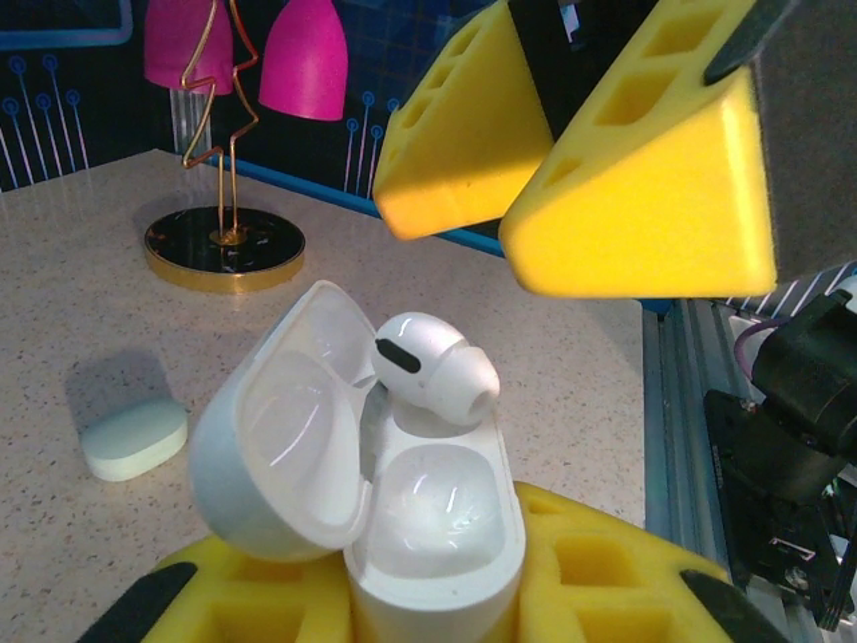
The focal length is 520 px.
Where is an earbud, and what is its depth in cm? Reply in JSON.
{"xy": [423, 361], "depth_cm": 8.3}
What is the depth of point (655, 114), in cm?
7.0
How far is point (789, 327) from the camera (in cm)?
33.8
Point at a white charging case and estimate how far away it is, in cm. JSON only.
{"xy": [426, 528], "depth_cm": 6.0}
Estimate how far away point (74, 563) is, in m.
0.267
